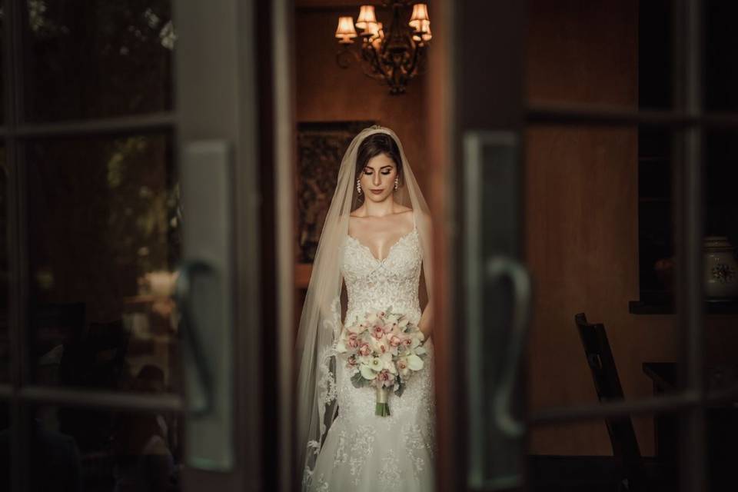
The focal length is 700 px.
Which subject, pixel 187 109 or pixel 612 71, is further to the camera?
pixel 612 71

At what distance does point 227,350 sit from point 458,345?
1.26 feet

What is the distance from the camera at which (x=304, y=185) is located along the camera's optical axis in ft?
17.4

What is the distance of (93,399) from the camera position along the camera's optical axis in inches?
48.4

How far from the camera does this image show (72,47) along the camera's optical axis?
1.56 m

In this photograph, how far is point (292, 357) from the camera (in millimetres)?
1259

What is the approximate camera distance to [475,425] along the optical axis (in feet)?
3.73

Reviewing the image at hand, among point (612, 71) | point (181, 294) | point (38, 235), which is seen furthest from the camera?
point (612, 71)

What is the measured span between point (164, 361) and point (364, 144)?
2.10m

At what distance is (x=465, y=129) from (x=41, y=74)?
95 cm

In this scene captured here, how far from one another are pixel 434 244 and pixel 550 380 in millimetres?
3479

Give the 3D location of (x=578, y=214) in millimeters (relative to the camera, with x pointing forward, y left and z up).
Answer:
(4426, -1326, 202)

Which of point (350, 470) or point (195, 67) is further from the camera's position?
point (350, 470)

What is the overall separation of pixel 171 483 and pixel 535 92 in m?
3.29

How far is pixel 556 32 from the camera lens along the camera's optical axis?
4.41 meters

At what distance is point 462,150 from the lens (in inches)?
44.9

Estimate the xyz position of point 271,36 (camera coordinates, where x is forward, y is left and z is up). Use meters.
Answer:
(1.24, 0.17, 0.37)

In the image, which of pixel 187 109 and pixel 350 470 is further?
pixel 350 470

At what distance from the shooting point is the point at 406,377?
317 centimetres

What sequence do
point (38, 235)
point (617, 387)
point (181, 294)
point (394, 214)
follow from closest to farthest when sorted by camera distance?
point (181, 294)
point (38, 235)
point (617, 387)
point (394, 214)

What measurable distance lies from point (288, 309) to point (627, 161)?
370 cm

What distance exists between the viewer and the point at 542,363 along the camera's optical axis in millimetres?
4387

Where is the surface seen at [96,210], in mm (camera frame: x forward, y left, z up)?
(1550, 604, 79)
